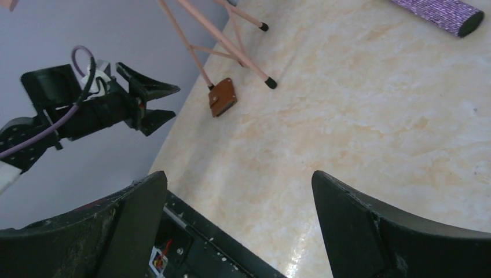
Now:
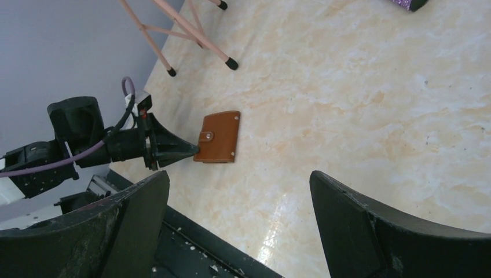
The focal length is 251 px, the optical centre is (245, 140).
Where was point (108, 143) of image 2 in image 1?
moved
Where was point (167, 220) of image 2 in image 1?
[200, 230]
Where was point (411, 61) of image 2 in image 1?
[458, 88]
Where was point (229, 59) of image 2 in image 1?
[268, 78]
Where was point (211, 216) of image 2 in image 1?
[244, 229]
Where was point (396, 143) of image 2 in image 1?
[440, 171]
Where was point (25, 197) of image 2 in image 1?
moved
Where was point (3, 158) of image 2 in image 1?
moved
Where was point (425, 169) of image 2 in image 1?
[473, 201]
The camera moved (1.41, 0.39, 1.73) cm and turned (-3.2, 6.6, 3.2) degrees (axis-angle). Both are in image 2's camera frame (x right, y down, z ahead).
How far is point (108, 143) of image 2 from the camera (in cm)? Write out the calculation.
Same point in image 1: it moved, so can't triangulate
Depth by eye ~ 43.1 cm
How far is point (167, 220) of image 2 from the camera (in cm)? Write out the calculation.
Same point in image 1: (200, 230)
Lens distortion: small
Without the rotation = (200, 230) rotated by (3.2, -6.6, -3.2) degrees = (175, 220)
Parallax in x = 175 - 167 = 8 px, too small to triangulate
Depth by eye ~ 51.9 cm
